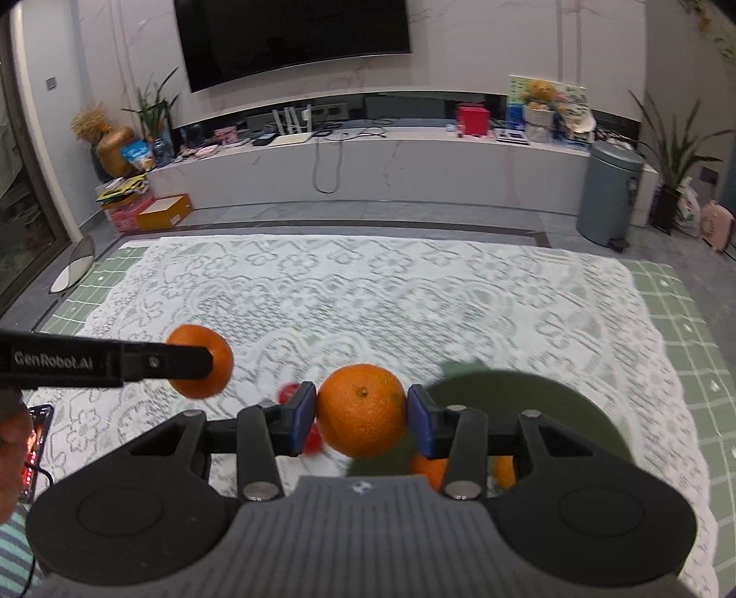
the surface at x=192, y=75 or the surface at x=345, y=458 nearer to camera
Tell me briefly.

The surface at x=345, y=458, it seems.

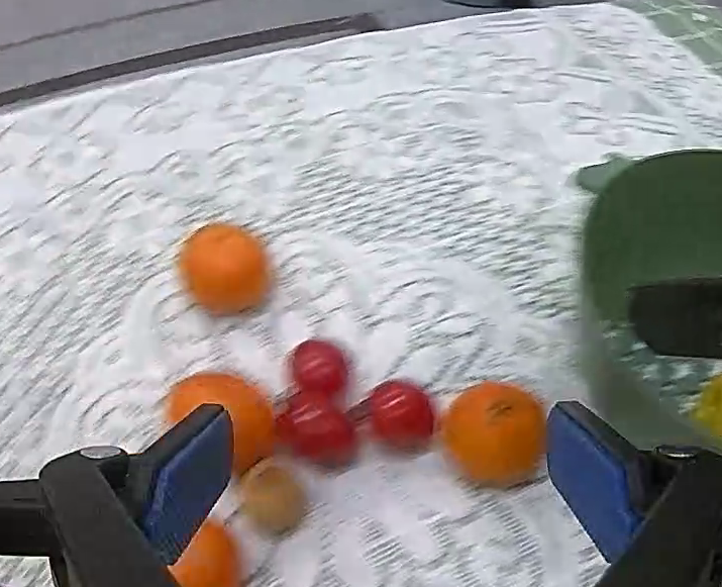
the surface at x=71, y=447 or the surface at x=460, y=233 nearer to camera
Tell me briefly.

The surface at x=71, y=447, it seems.

